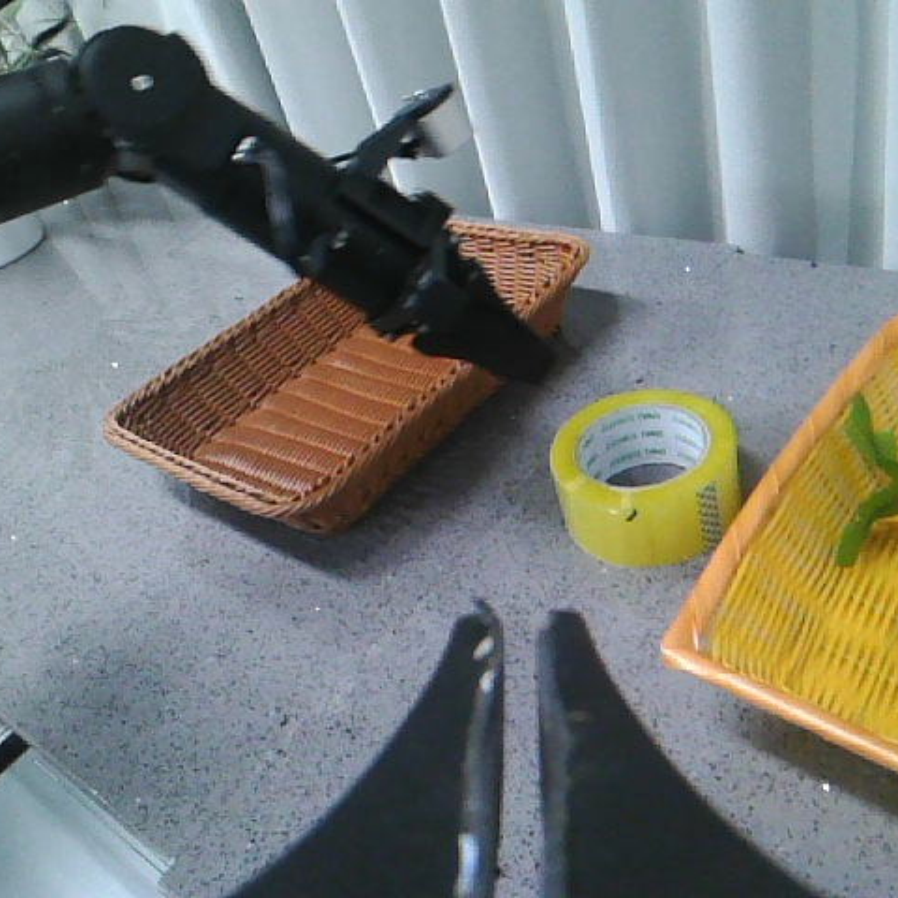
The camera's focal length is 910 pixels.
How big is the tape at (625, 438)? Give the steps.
Actual size ~ 10.4 cm
Edge pixels: (555, 484), (736, 471)
Size in the image = sqrt((736 - 555)**2 + (484 - 471)**2) = 181 px
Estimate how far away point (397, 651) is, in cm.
52.6
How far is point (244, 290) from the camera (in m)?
0.959
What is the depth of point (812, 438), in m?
0.485
